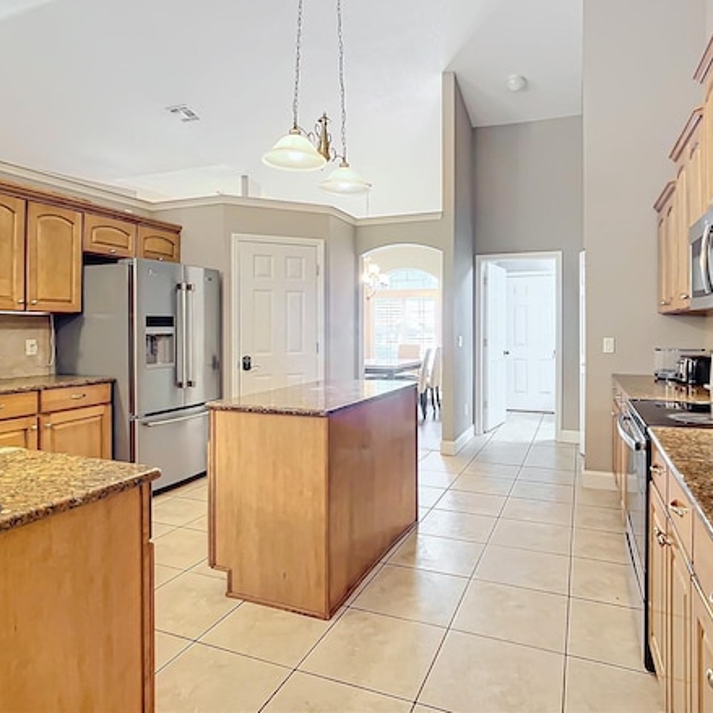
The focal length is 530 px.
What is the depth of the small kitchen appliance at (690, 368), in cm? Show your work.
Opposite edges: (674, 373), (710, 373)
True span: about 21.5 cm
Span in the image = 710 - 674 = 36 px
Depth = focal length * true span / span in the image = 530 * 21.5 / 36 = 316.5 cm
